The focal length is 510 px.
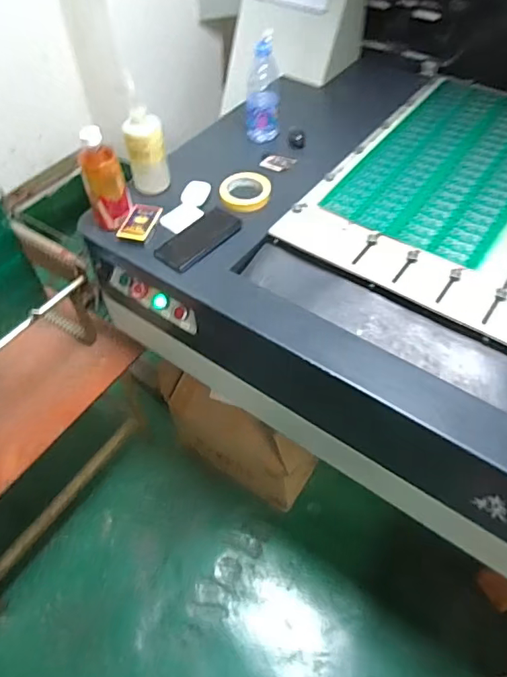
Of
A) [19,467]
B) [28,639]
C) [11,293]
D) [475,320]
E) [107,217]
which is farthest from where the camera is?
[28,639]

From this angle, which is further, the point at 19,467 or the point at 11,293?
the point at 11,293

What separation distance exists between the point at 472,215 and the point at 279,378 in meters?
0.493

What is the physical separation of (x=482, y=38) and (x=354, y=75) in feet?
2.253

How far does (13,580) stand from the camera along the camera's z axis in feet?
4.613

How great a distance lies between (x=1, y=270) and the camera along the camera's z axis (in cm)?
119.2

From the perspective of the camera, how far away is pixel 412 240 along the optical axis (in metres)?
0.940

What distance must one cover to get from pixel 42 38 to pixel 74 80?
0.537ft

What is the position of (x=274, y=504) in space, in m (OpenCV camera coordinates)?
(0.059, 0.474, 1.466)

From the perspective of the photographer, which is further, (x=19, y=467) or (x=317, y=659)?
(x=317, y=659)

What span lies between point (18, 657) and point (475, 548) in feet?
3.890

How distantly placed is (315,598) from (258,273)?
0.926 meters

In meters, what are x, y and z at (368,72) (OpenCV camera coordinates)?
(0.309, -0.712, 1.374)

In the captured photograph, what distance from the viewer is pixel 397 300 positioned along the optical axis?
0.869 m

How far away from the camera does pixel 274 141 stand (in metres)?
1.163

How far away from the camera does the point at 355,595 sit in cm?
135.3

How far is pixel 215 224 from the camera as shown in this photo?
0.999m

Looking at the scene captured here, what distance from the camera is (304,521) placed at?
1473 mm

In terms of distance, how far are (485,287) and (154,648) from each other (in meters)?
1.161

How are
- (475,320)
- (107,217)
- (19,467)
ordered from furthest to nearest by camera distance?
(19,467) → (107,217) → (475,320)

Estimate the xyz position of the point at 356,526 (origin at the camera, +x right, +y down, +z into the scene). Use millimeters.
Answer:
(288, 525, 1433)

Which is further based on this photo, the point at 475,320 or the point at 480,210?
the point at 480,210

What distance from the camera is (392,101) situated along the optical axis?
1.231m
